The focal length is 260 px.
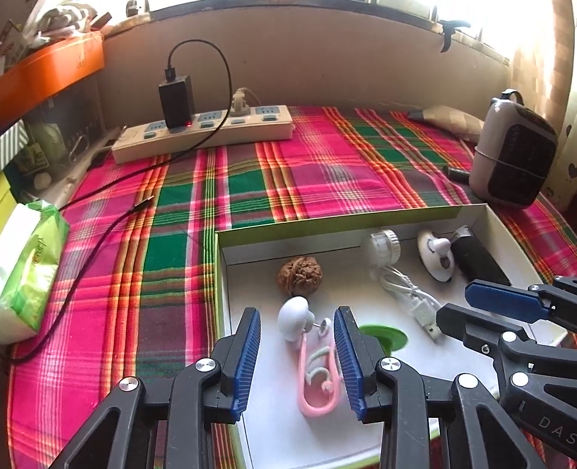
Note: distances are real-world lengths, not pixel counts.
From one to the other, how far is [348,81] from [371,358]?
0.496m

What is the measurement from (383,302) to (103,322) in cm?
20.6

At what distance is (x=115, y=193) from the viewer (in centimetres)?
25.6

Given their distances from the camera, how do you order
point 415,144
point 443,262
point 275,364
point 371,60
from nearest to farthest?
point 275,364 → point 443,262 → point 415,144 → point 371,60

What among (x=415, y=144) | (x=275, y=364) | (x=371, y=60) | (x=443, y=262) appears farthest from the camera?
(x=371, y=60)

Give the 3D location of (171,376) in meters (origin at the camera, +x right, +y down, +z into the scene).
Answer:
(-0.072, 0.085, 0.131)

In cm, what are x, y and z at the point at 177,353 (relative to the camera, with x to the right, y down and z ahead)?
(-7.0, 7.3, 14.2)

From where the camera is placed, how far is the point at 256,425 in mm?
113

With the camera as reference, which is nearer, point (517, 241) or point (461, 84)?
point (517, 241)

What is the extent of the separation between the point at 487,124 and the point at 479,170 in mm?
56

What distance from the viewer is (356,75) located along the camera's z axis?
42.6 cm

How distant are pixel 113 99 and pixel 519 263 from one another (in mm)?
645

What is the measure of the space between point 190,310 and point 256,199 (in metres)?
0.120

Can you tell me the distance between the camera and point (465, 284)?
17.6 centimetres

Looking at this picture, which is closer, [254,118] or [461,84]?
[254,118]

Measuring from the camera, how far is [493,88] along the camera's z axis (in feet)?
1.391

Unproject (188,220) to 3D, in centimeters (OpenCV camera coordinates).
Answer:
(-9.0, -1.3, 22.4)

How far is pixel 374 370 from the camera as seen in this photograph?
0.236 feet

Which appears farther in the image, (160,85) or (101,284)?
(160,85)

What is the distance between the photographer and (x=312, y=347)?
13.5 cm

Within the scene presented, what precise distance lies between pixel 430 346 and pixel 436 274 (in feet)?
0.177

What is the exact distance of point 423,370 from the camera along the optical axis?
0.437 feet

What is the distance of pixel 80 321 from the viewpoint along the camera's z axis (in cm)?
14.8
